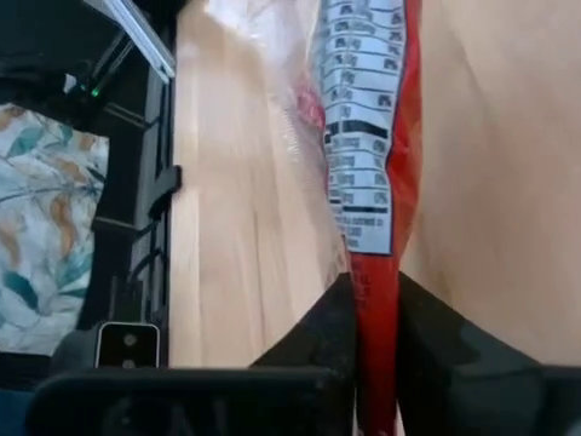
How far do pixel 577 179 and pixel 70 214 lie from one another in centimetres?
237.5

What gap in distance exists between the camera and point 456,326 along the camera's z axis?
0.069 meters

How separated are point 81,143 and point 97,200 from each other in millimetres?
371

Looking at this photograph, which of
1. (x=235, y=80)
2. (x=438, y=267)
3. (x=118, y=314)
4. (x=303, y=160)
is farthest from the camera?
(x=235, y=80)

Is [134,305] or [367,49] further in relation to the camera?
[134,305]

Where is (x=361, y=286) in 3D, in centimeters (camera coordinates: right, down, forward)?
(1.5, 1.4, 8.2)

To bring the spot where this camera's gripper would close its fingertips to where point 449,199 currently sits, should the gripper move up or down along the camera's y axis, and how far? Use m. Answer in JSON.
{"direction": "up", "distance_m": 0.028}

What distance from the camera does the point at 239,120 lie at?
33.2 centimetres

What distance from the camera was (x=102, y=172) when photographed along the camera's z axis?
7.900ft

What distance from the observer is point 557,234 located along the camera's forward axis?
13.9 cm

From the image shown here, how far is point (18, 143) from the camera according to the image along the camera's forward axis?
83.69 inches

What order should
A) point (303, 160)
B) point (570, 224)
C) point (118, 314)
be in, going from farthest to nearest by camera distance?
1. point (118, 314)
2. point (303, 160)
3. point (570, 224)

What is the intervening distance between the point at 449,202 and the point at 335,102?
4.38 inches

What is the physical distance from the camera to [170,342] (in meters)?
0.316

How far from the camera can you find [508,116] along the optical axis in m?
0.165

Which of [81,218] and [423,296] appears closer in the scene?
[423,296]

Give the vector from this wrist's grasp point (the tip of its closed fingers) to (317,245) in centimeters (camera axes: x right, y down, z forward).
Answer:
(-0.4, -0.3, 12.1)

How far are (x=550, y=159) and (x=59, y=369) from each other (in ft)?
4.363

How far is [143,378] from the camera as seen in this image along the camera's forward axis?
0.036 meters

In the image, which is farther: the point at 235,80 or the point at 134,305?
the point at 235,80

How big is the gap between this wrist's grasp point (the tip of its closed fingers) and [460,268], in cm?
7.7

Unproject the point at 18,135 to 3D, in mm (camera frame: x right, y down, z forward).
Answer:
(-1398, -429, 2149)

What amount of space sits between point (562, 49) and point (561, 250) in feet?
0.287

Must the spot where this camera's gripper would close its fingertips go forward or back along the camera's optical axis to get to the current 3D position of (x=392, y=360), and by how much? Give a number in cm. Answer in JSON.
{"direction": "back", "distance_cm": 2.7}

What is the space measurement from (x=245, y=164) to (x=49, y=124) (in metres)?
2.428

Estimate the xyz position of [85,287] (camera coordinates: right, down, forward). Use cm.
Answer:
(-101.4, 34.6, 203.6)

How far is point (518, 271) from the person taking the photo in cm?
14.6
